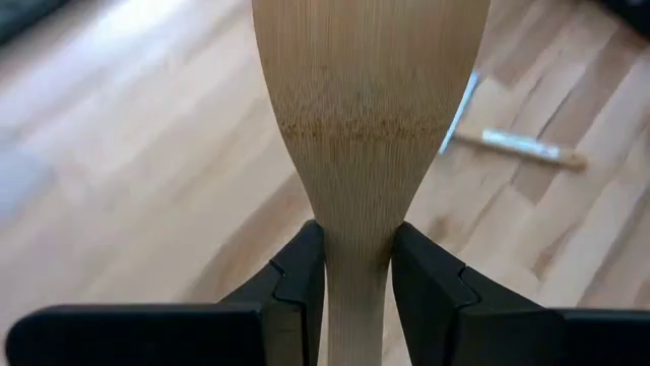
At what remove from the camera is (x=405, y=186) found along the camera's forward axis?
0.092 meters

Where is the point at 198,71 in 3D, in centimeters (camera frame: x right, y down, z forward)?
(-14.4, -12.8, 36.6)

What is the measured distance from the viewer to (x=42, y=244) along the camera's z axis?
11.99 inches

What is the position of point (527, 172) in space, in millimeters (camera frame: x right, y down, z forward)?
(226, -16, 368)

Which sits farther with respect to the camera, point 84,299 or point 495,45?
point 495,45

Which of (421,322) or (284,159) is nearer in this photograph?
(421,322)

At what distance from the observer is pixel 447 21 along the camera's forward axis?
0.077 metres

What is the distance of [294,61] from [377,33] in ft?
0.068

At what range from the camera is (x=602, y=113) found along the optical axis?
1.307ft

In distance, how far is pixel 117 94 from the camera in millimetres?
350

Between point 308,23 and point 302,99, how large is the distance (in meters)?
0.017

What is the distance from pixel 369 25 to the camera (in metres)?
0.076

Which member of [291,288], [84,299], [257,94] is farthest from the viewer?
[257,94]

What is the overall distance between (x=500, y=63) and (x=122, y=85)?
17.39 inches

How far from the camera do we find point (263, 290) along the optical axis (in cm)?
6.4

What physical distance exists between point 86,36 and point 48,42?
0.129ft

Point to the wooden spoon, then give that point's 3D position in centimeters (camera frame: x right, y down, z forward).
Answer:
(371, 113), at (1.1, -1.8, 8.3)

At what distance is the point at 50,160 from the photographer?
32.5 cm
